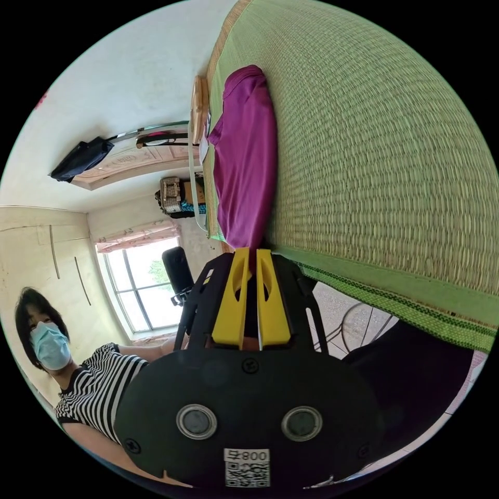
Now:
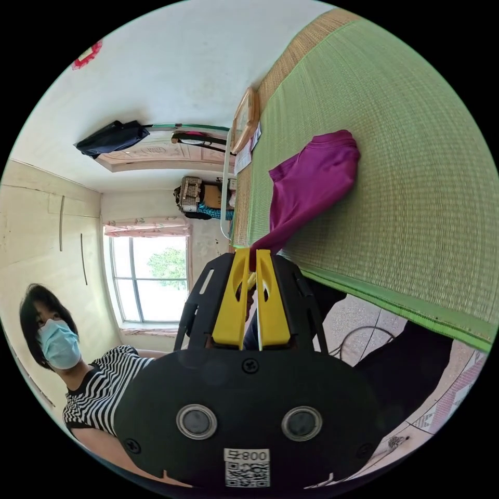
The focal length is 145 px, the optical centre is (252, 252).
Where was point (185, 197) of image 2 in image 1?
[165, 198]
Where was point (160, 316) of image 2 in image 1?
[168, 321]
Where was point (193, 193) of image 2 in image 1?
[172, 193]
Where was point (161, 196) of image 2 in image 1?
[144, 202]
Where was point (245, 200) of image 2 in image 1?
[211, 187]
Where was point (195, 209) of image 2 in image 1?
[178, 208]
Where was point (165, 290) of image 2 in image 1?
[170, 294]
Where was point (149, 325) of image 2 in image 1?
[158, 332]
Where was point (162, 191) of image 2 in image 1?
[144, 197]
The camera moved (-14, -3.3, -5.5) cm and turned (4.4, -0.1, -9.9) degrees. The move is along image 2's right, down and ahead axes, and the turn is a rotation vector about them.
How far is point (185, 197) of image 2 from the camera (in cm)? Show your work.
In image 1: (165, 198)
Lens distortion: too large to triangulate
Estimated depth ~ 230.5 cm
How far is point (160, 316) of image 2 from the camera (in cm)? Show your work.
In image 1: (168, 321)
Lens distortion: too large to triangulate
Estimated depth ~ 358.4 cm
